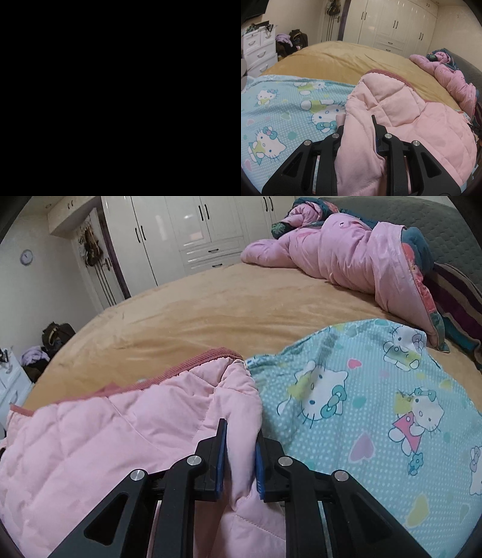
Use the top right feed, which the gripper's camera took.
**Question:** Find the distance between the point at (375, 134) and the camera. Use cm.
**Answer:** It's about 8.4 cm away.

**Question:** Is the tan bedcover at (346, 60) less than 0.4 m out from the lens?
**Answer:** No

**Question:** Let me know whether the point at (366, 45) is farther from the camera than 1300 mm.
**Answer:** Yes

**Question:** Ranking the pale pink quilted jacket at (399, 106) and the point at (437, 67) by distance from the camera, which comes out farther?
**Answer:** I think the point at (437, 67).

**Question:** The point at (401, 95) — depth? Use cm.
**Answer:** I'd say 16.2 cm.

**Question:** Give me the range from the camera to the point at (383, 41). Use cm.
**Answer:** About 201.6 cm from the camera.

